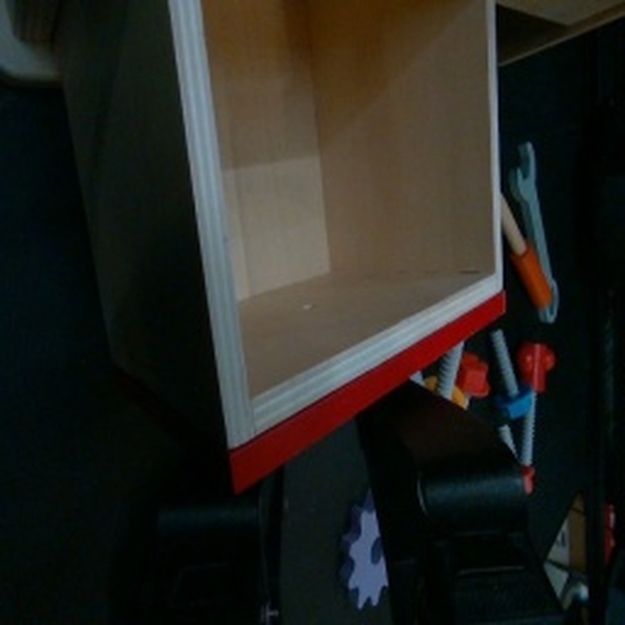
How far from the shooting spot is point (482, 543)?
7.0cm

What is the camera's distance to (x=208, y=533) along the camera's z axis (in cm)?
6.9

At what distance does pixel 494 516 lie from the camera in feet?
0.233
